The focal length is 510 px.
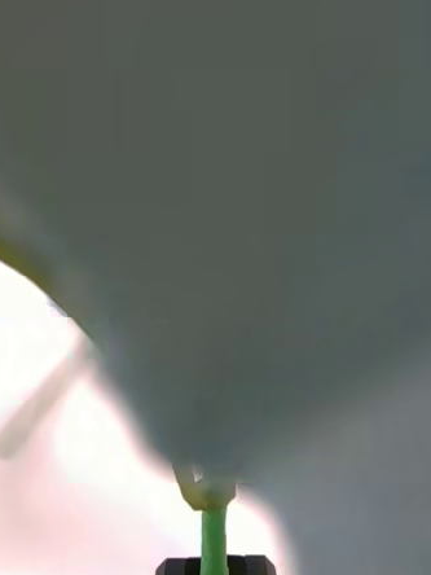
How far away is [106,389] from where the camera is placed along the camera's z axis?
36.4 cm

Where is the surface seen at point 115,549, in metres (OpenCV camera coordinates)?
(-0.066, 0.173, 0.324)

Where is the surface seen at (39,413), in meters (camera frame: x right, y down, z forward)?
(-0.139, 0.100, 0.394)

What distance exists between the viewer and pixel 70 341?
0.40 m

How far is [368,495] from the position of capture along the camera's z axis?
254 millimetres

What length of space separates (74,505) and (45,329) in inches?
5.61

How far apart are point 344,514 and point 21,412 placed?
0.887 feet

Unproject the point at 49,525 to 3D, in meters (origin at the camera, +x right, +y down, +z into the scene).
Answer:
(-0.121, 0.174, 0.359)

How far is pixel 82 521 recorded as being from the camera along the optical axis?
0.34 m

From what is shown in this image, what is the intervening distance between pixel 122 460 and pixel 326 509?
145 millimetres

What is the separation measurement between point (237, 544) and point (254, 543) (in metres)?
0.01

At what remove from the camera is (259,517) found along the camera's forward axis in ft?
0.91

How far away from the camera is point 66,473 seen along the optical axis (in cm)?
36.3

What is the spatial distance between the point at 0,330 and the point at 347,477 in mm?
326

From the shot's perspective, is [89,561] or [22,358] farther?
[22,358]

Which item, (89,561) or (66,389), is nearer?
(89,561)

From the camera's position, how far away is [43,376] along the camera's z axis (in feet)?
1.32

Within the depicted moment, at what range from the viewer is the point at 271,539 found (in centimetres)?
27.3

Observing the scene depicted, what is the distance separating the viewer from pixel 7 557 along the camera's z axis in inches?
14.69

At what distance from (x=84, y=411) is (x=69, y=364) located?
4.1 cm
